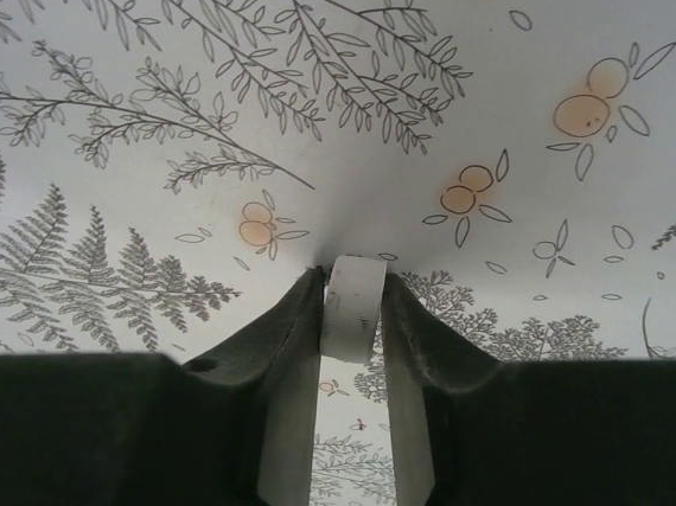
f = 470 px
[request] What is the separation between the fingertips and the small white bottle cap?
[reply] Approximately 1.3 centimetres
